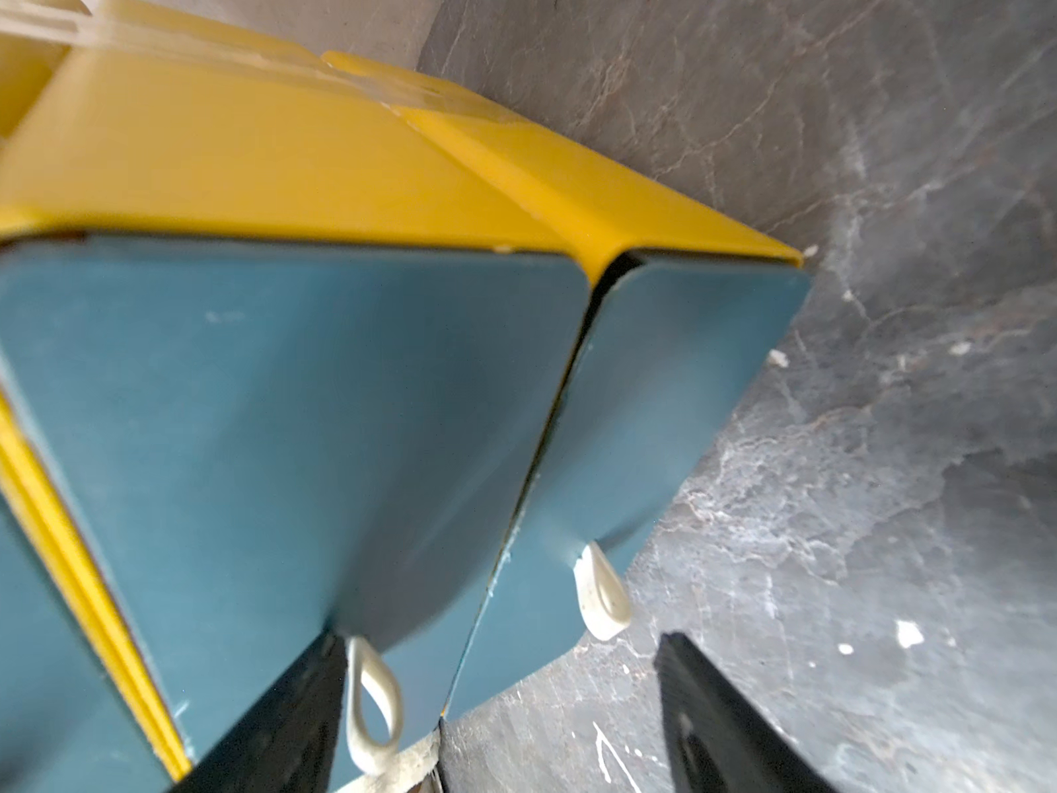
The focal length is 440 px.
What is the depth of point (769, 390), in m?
0.127
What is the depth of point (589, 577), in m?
0.135
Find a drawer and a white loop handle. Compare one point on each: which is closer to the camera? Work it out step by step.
Drawer: at (690, 320), depth ~ 9.4 cm
White loop handle: at (602, 596), depth ~ 13.0 cm
Depths: 9.4 < 13.0
Answer: drawer
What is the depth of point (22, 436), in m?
0.046
